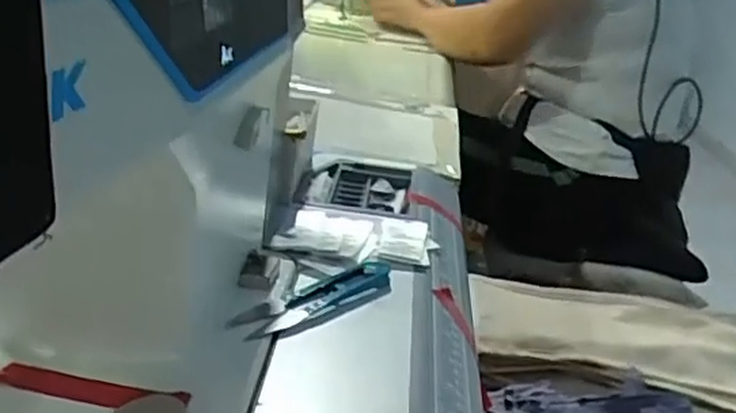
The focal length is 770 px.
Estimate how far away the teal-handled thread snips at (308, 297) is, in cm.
45.3
